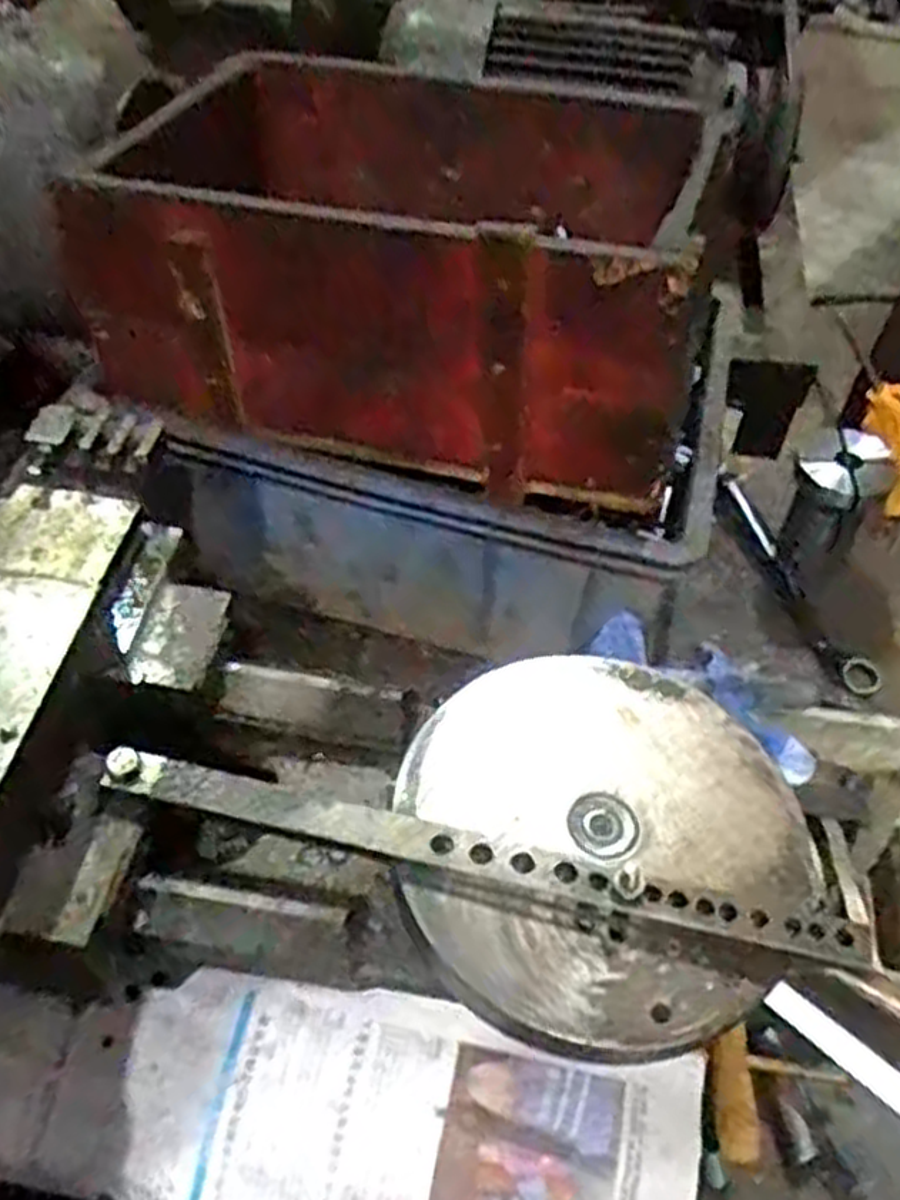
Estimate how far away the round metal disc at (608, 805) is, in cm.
47.4
